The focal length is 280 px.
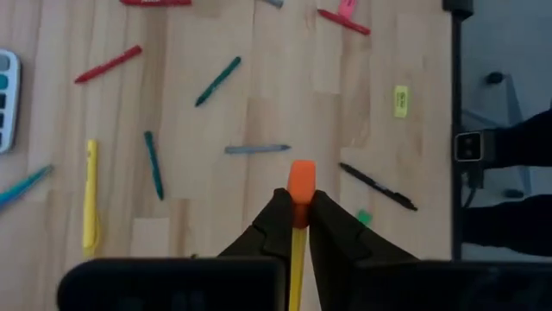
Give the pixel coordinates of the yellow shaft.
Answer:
(297,258)

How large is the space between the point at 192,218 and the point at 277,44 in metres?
0.27

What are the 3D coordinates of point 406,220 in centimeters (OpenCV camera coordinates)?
(19.9, 9.7, 42.9)

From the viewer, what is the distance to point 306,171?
0.11 metres

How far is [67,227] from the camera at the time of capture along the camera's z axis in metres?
0.33

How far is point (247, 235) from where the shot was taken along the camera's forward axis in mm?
69

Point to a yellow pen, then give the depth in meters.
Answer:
(89,199), 0.326 meters

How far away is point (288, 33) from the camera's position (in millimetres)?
402

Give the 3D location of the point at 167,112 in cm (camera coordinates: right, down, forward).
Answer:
(-14.2, -5.8, 35.9)

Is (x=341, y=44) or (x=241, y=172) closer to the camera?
(x=241, y=172)

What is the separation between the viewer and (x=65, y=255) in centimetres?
32.4

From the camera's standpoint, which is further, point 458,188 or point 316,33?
point 458,188

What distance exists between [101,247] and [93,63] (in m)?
0.23

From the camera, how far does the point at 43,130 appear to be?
326mm

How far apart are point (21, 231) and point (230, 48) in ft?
1.09

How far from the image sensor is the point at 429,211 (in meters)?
0.44

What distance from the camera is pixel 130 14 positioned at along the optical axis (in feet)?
1.17

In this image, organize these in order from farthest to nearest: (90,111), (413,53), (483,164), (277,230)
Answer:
(413,53), (483,164), (90,111), (277,230)

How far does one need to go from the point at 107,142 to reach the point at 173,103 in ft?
0.31
